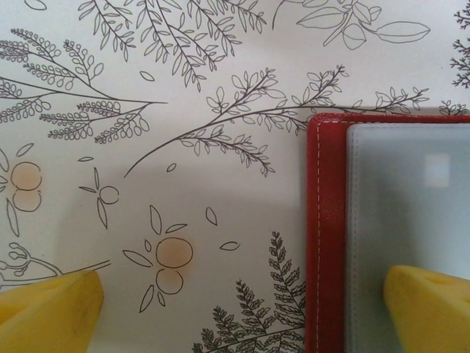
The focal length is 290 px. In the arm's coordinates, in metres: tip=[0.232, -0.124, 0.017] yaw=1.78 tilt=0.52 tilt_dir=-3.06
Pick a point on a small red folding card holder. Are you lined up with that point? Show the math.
Small red folding card holder: pixel (327, 132)
Spot straight below the gripper: (241, 275)
Error right in the picture ≈ 0.030 m
Error up in the picture ≈ 0.050 m
Picture right, in the arm's axes = (cos(yaw), sin(yaw)) = (cos(1.78), sin(1.78)) = (-0.208, 0.978)
Picture up, in the arm's axes = (-sin(yaw), cos(yaw)) = (-0.978, -0.208)
Move = error right * picture right + error up * picture up = 0.030 * (-0.208, 0.978) + 0.050 * (-0.978, -0.208) = (-0.055, 0.019) m
New position = tip + move = (0.232, -0.124) + (-0.055, 0.019) = (0.177, -0.105) m
Length of the move = sqrt((-0.055)^2 + 0.019^2) = 0.058 m
Lined up (within 0.02 m)? 0.058 >= 0.02, so no
